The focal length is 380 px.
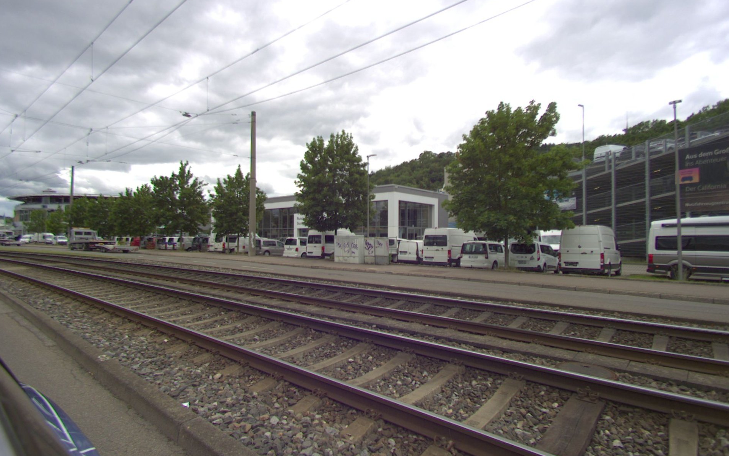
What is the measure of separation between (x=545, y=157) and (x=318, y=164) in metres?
13.3

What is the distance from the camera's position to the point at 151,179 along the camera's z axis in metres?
40.2

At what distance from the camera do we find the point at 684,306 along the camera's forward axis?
818 centimetres

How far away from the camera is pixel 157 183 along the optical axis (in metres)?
40.1

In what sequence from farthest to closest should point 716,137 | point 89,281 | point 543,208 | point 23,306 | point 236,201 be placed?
point 236,201 > point 716,137 > point 543,208 > point 89,281 > point 23,306

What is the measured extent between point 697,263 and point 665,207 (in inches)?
620

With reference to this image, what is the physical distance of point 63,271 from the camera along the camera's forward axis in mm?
15097

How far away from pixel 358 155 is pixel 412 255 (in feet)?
25.6

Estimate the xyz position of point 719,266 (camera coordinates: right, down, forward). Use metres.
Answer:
(15.63, 1.64, 17.03)

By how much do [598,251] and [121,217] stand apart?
50.5 metres

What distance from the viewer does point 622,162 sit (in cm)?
3492

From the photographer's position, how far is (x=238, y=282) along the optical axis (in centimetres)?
1187

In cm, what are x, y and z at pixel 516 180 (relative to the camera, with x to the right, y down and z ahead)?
(653, -198, 1647)

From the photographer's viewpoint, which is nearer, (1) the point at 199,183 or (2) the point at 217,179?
(2) the point at 217,179

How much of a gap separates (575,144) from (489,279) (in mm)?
7557

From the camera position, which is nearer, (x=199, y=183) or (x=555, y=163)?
(x=555, y=163)

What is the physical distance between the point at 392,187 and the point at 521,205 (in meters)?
22.9

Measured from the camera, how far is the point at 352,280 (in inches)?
506

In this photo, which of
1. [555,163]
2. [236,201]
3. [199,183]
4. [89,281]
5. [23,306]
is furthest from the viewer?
[199,183]

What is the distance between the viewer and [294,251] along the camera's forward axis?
32.1m

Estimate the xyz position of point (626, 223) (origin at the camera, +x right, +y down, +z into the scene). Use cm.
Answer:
(2341, -37, 3441)

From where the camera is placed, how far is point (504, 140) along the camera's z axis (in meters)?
16.4

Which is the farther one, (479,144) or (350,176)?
(350,176)
